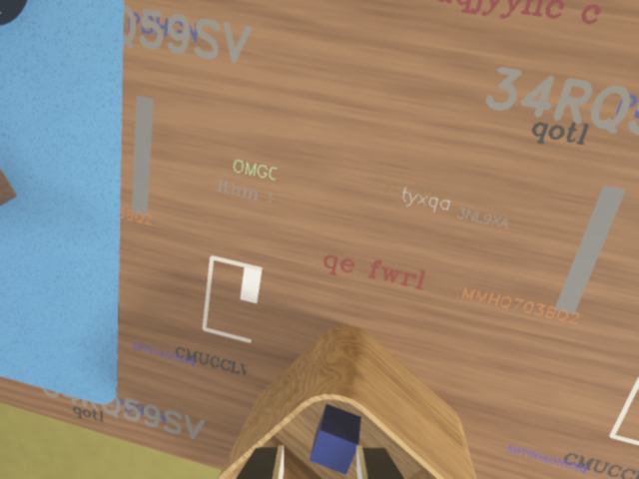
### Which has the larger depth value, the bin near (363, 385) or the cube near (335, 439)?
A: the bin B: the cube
B

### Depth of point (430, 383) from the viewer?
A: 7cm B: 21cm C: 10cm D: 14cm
B

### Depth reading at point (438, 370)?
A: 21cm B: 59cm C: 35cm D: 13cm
A

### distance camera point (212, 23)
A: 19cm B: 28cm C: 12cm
A

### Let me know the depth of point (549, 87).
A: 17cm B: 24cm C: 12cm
A

